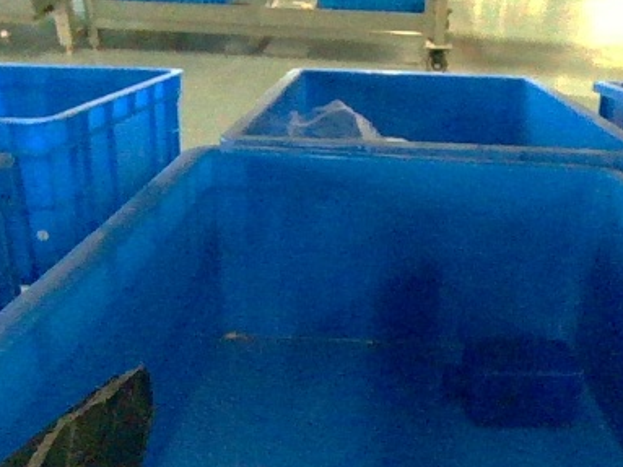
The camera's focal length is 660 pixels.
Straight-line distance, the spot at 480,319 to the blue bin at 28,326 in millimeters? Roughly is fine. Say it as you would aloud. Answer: three hundred sixty-two millimetres
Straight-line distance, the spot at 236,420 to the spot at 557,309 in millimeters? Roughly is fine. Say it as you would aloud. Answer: two hundred fifty-nine millimetres
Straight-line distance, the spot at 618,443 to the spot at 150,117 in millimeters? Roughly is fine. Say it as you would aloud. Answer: six hundred sixty-seven millimetres
